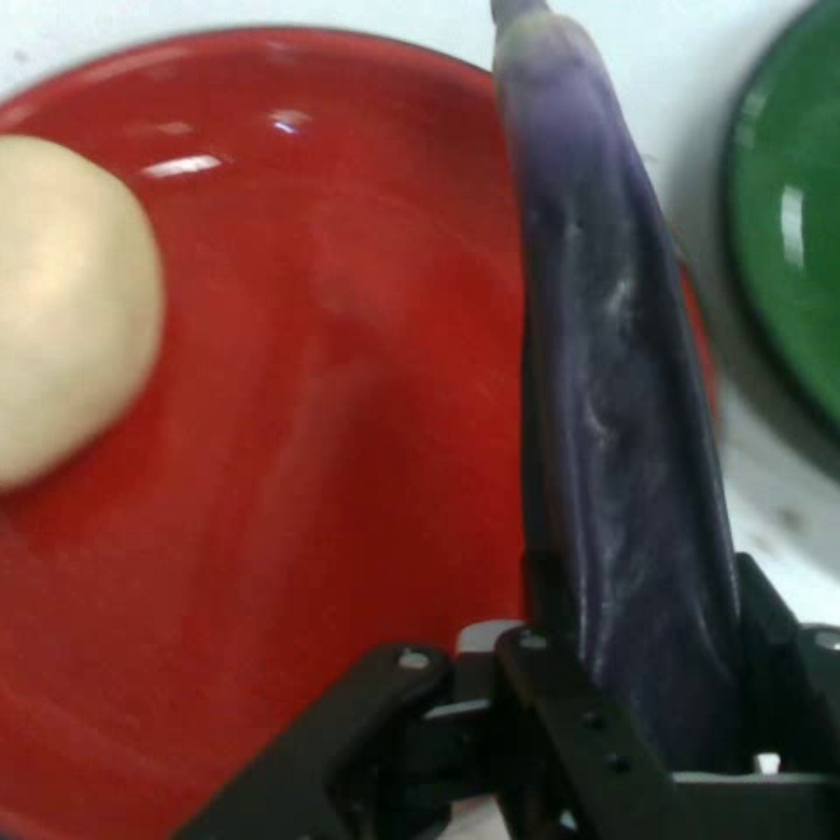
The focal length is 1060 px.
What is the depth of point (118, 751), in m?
0.267
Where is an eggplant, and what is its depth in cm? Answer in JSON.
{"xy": [620, 438], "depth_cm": 16.7}
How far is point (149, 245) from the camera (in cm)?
28.0
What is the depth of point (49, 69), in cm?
34.8
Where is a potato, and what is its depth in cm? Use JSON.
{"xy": [16, 307], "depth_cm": 24.9}
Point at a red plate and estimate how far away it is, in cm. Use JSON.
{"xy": [307, 524], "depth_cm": 29.2}
